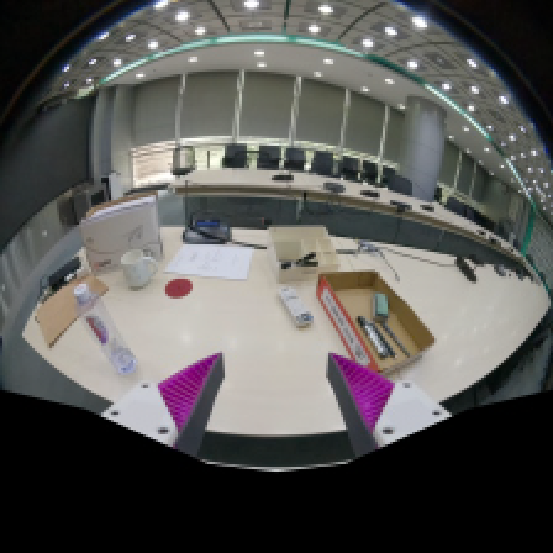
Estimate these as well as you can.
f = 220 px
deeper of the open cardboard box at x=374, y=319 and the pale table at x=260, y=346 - The open cardboard box
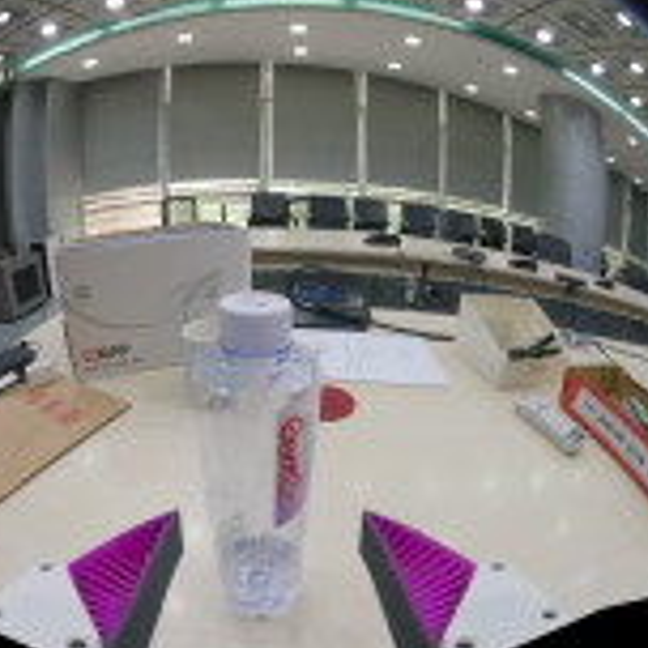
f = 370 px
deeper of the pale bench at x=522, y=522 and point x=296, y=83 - Point x=296, y=83
